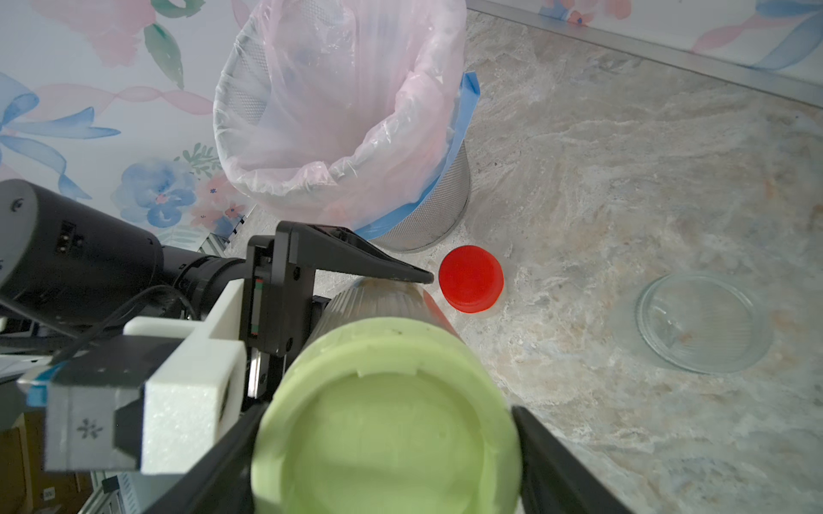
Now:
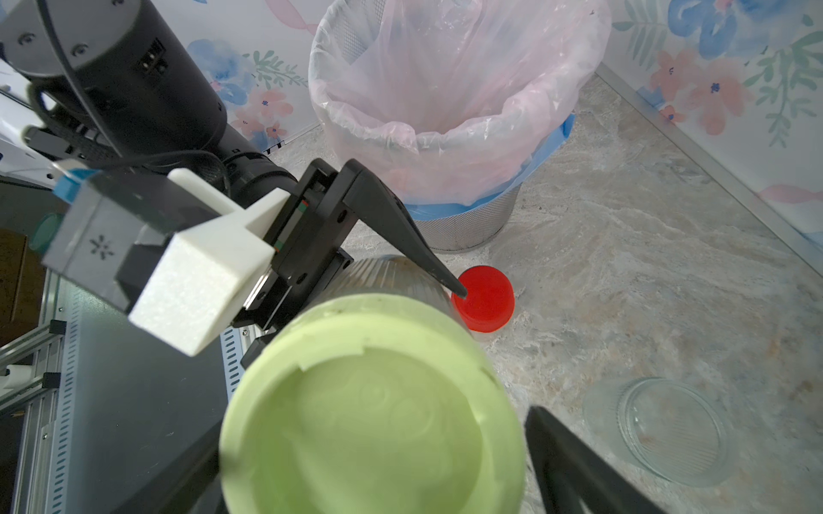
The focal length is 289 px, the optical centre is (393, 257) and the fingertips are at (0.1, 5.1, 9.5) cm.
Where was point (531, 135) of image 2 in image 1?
[432, 115]
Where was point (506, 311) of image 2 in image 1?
[496, 279]
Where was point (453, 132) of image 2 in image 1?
[359, 150]
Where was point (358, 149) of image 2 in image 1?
[287, 204]
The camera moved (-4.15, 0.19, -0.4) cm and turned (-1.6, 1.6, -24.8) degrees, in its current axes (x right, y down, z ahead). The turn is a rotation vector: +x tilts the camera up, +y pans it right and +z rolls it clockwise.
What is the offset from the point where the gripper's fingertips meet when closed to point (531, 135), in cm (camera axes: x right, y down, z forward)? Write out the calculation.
Match in image 1: (432, 115)
Lens distortion: small, but non-square pixels can throw off triangulation
Estimated depth: about 21.9 cm
Right of the camera: about 10.5 cm
Down from the camera: about -8.7 cm
From the fingertips = (right, down, depth) - fingertips = (10.5, -8.7, 21.9) - (0.1, 5.1, 9.5) = (10.4, -13.8, 12.4) cm
Is that point where the fingertips would close? no
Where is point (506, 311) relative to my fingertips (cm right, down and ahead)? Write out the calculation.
Match in image 1: (496, 279)
Lens distortion: small
Corrected for the turn = (496, 279) rotated by (1.6, -1.6, 24.8) degrees = (470, 310)
Shift in x = 470 - 506 = -36 px
Pixels from centre = 470 - 393 = 77 px
Depth = (focal length * move right - pixels from centre * move ahead) / shift = (289 * (-4.15) - 77 * (-0.4)) / (-36) = (-1199.35 - (-30.8)) / (-36) = -1168.55 / (-36) = 32.5 cm
Right of the camera: about 12.8 cm
Down from the camera: about 5.7 cm
From the fingertips = (right, down, depth) - fingertips = (12.8, 5.7, 32.5) - (0.1, 5.1, 9.5) = (12.7, 0.6, 23.0) cm
Is that point where the fingertips would close? no
